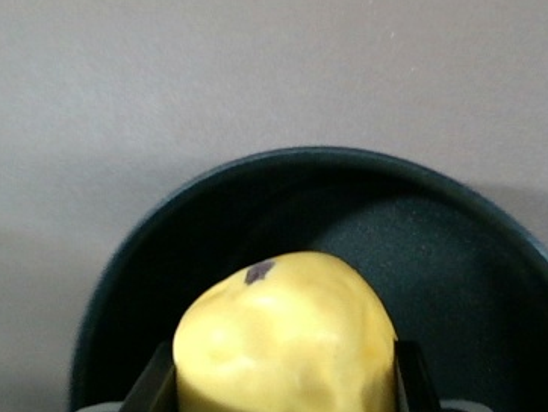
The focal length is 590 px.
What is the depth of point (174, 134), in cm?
28.1
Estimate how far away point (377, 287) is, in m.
0.239
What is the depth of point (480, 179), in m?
0.241
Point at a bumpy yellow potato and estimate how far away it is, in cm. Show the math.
Pixel: (283, 350)
Opposite edges: (177, 390), (394, 381)
Apparent size = √((394 - 177)² + (390 - 381)²) = 217 px
Real size ≈ 5.0 cm
Distance = focal length × real size / apparent size = 590 × 5.0 / 217 = 13.6 cm
